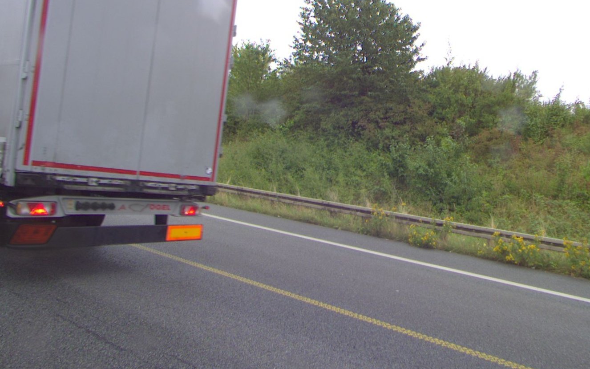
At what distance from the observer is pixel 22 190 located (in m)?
4.33

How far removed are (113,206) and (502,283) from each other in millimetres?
6680

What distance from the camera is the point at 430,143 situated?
66.9ft

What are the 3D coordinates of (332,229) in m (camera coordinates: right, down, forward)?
(1.16, 1.32, 13.30)

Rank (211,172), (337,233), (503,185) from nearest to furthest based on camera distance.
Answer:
(211,172) < (337,233) < (503,185)

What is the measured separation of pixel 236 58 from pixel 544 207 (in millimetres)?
12985

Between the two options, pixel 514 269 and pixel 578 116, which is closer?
pixel 514 269

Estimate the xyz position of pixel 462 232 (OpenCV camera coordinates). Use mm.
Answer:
(4747, 1297, 11958)

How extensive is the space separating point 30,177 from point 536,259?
10.4 m

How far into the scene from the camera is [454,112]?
20608 mm

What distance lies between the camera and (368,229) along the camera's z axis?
1329 centimetres

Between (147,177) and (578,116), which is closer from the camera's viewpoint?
(147,177)

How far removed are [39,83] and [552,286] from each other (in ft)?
28.6

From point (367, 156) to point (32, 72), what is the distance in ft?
54.3

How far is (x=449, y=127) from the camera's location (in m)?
20.7

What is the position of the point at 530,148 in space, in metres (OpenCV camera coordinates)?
(10.17, -1.50, 17.96)

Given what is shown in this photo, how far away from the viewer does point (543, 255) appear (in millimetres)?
10285

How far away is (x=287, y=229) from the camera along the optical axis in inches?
468

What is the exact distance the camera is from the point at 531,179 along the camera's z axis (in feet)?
51.4

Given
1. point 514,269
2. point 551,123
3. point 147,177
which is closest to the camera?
point 147,177

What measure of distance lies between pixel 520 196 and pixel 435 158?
3.50 m

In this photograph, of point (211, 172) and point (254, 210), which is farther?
point (254, 210)

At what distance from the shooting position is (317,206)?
15091mm
